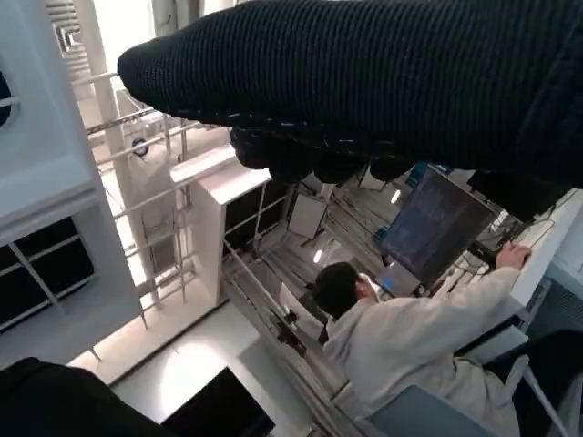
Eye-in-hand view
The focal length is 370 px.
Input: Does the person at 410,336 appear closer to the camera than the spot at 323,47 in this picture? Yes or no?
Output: no
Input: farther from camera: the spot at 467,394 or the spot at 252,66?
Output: the spot at 467,394
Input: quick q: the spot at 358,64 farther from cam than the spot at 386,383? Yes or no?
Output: no
